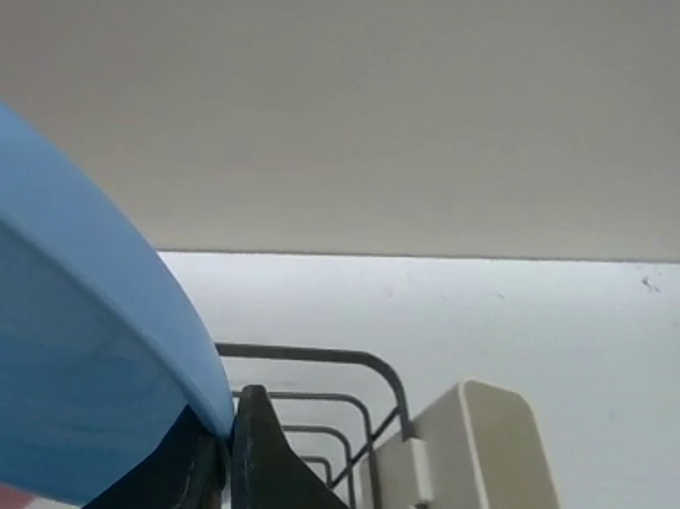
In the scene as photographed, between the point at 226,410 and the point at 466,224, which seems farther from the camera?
the point at 466,224

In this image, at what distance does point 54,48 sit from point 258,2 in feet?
0.367

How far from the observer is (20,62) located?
1.222ft

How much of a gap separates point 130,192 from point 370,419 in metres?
0.219

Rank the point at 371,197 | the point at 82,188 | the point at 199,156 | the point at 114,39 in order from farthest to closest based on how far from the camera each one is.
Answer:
the point at 371,197, the point at 199,156, the point at 114,39, the point at 82,188

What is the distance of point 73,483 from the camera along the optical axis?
0.191 m

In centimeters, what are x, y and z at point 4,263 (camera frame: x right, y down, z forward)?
(-7.0, 0.2, 14.0)

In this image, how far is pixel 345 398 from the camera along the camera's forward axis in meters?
0.465

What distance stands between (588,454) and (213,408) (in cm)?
42.8

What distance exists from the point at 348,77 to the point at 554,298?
256mm

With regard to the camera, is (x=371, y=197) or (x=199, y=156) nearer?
(x=199, y=156)

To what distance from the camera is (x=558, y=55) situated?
43.1 centimetres

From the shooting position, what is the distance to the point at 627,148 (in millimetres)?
500

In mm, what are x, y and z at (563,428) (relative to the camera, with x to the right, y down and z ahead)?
(151, 119, 488)

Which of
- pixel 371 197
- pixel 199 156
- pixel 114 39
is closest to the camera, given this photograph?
pixel 114 39

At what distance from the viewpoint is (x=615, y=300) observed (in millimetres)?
575

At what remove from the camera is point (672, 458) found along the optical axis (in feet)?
1.608

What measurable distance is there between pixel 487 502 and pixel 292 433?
18.0 cm

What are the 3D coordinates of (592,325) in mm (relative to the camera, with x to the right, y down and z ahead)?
(189, 55, 553)

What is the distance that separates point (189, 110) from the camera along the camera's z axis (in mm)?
417

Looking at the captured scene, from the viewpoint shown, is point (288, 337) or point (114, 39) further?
point (288, 337)

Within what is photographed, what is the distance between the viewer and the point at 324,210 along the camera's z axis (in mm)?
502

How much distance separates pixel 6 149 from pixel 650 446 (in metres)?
0.500
